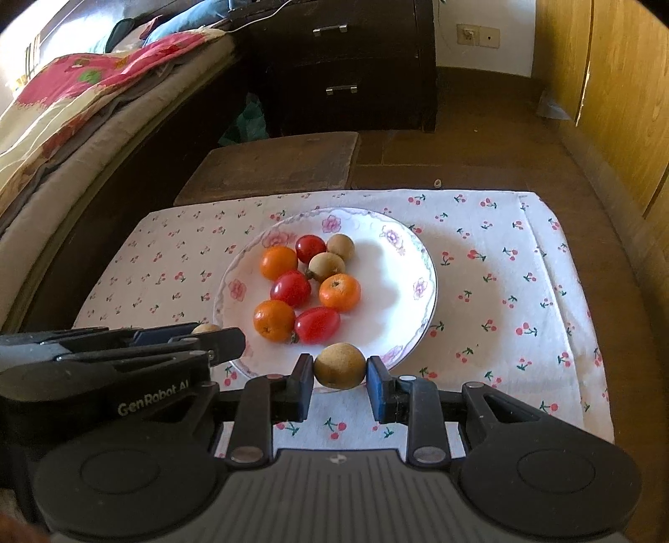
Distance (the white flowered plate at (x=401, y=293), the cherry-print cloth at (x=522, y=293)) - 4.4 in
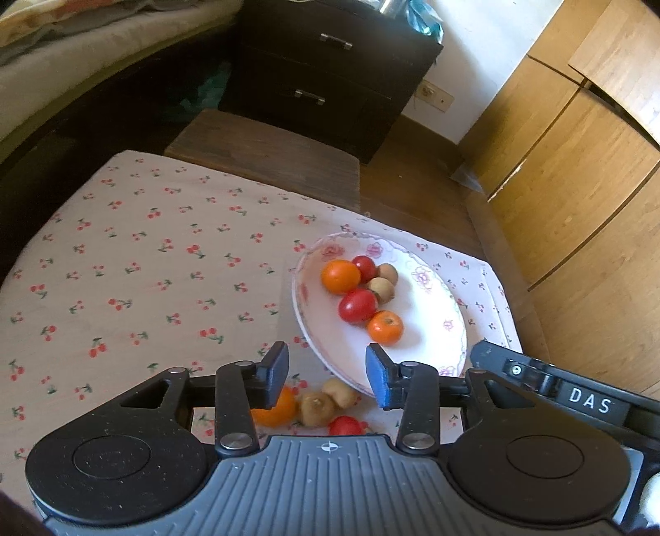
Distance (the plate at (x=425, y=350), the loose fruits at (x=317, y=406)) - 5.6 in
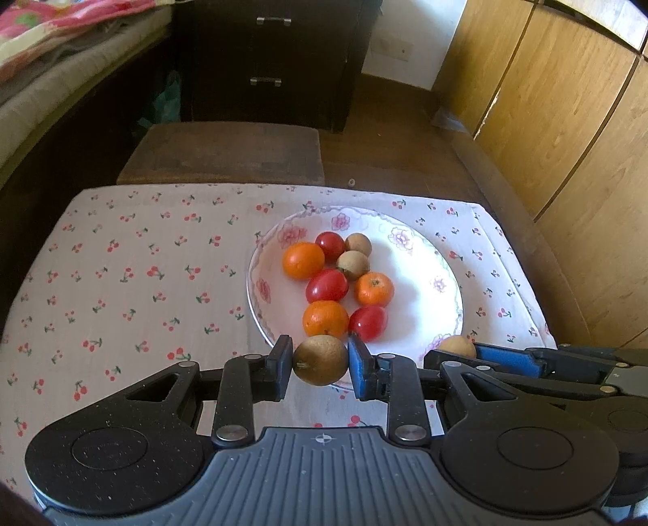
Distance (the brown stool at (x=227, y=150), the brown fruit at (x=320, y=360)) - 13.7 in
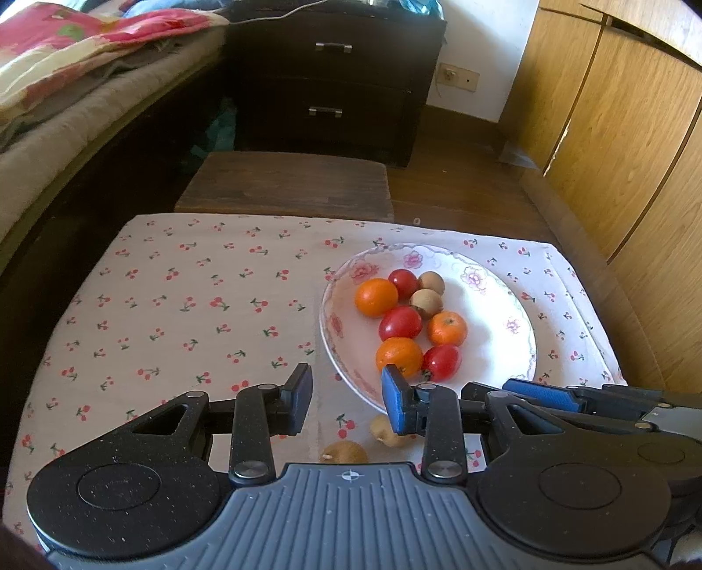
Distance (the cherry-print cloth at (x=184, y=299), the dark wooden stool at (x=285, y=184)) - 8.4 in
